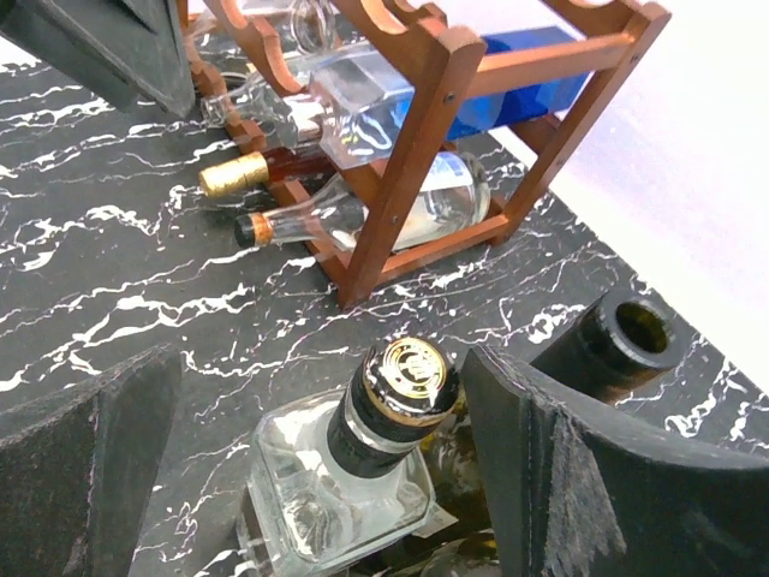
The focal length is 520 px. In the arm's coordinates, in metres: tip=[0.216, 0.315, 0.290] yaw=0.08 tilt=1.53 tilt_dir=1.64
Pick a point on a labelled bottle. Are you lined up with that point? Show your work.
Labelled bottle: pixel (338, 498)
Going straight down, the gripper lands at: (295, 438)
Offset right in the image ≈ 0.016 m
Offset up in the image ≈ -0.021 m
Image right, in the arm's axes = (cos(yaw), sin(yaw)) = (cos(0.08), sin(0.08)) = (0.997, 0.080)
Image up, in the arm's axes = (-sin(yaw), cos(yaw)) = (-0.080, 0.997)
Move = offset right · image right + offset up · image up = 0.016 · (0.997, 0.080) + (-0.021) · (-0.080, 0.997) = (0.018, -0.020) m
New position = tip + move = (0.216, 0.315) + (0.018, -0.020) = (0.234, 0.295) m
Length of the move = √(0.018² + (-0.020)²) = 0.027 m
Lined up (within 0.02 m)? 0.027 ≥ 0.02, so no
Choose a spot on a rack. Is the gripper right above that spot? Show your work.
Rack: pixel (434, 51)
Going straight down, the gripper lands at: (295, 438)
Offset right in the image ≈ 0.059 m
Offset up in the image ≈ 0.205 m
Image right, in the arm's axes = (cos(yaw), sin(yaw)) = (cos(0.08), sin(0.08)) = (0.997, 0.080)
Image up, in the arm's axes = (-sin(yaw), cos(yaw)) = (-0.080, 0.997)
Move = offset right · image right + offset up · image up = 0.059 · (0.997, 0.080) + 0.205 · (-0.080, 0.997) = (0.042, 0.209) m
New position = tip + move = (0.216, 0.315) + (0.042, 0.209) = (0.258, 0.524) m
Length of the move = √(0.042² + 0.209²) = 0.213 m
Lined up (within 0.02 m)? 0.213 ≥ 0.02, so no
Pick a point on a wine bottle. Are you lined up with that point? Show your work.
Wine bottle: pixel (359, 93)
Going straight down, the gripper lands at: (295, 438)
Offset right in the image ≈ 0.031 m
Offset up in the image ≈ 0.251 m
Image right, in the arm's axes = (cos(yaw), sin(yaw)) = (cos(0.08), sin(0.08)) = (0.997, 0.080)
Image up, in the arm's axes = (-sin(yaw), cos(yaw)) = (-0.080, 0.997)
Move = offset right · image right + offset up · image up = 0.031 · (0.997, 0.080) + 0.251 · (-0.080, 0.997) = (0.011, 0.253) m
New position = tip + move = (0.216, 0.315) + (0.011, 0.253) = (0.227, 0.568) m
Length of the move = √(0.011² + 0.253²) = 0.253 m
Lined up (within 0.02 m)? 0.253 ≥ 0.02, so no
